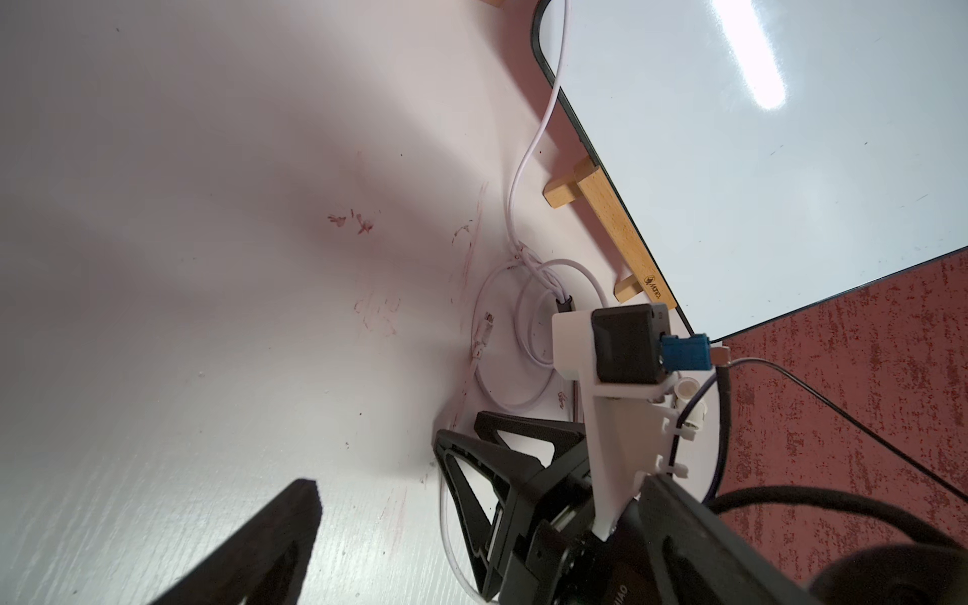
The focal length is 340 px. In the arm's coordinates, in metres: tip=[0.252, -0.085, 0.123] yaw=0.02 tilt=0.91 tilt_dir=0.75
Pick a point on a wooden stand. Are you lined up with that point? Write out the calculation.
Wooden stand: pixel (586, 183)
Going straight down, the gripper lands at: (330, 417)
Error right in the image ≈ 0.177 m
Error up in the image ≈ 0.152 m
Image right, in the arm's axes = (cos(yaw), sin(yaw)) = (cos(0.02), sin(0.02)) = (1.000, 0.020)
Image up, in the arm's axes = (-sin(yaw), cos(yaw)) = (-0.020, 1.000)
Move = error right × image right + error up × image up = 0.177 × (1.000, 0.020) + 0.152 × (-0.020, 1.000) = (0.174, 0.156) m
New position = tip + move = (0.252, -0.085) + (0.174, 0.156) = (0.426, 0.071) m
Length of the move = √(0.174² + 0.156²) = 0.234 m
Lined up (within 0.02 m)? 0.234 ≥ 0.02, so no
